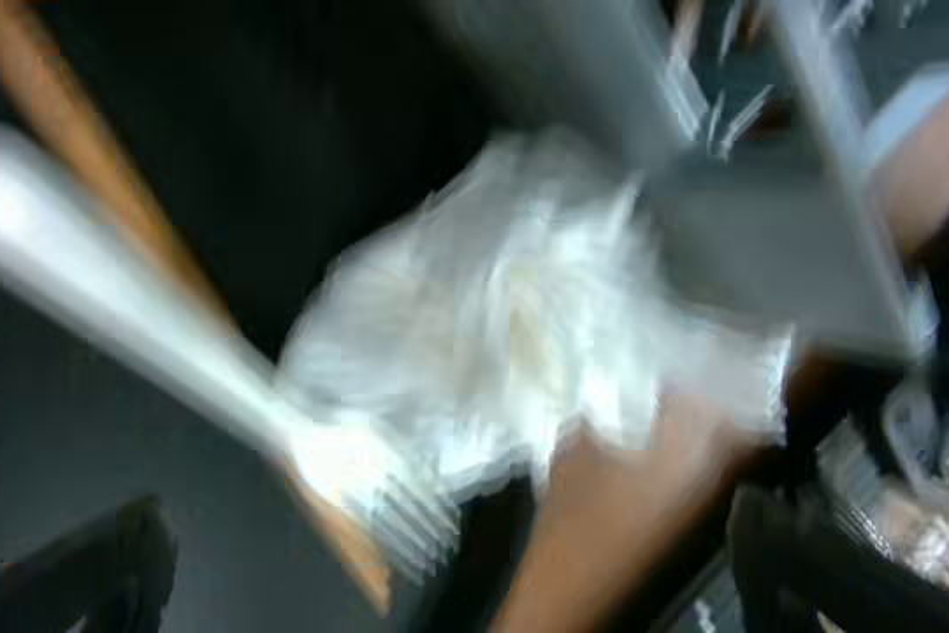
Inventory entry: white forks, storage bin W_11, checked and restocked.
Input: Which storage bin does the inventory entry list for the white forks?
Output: Bin W_11
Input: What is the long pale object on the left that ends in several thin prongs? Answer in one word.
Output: Fork
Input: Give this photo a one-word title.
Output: Blur
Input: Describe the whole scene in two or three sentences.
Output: A blurry close view shows a white fork beside a thin orange-brown stick on a dark surface, with a crumpled white bundle in the middle. A grey, flat-sided object is at the upper right, and there is unclear clutter along the right side. Dark gripper fingers show at the lower corners.
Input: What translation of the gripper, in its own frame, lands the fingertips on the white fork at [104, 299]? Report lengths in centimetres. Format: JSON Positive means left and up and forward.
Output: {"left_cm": 9.3, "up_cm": 1.0, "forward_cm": 6.7}
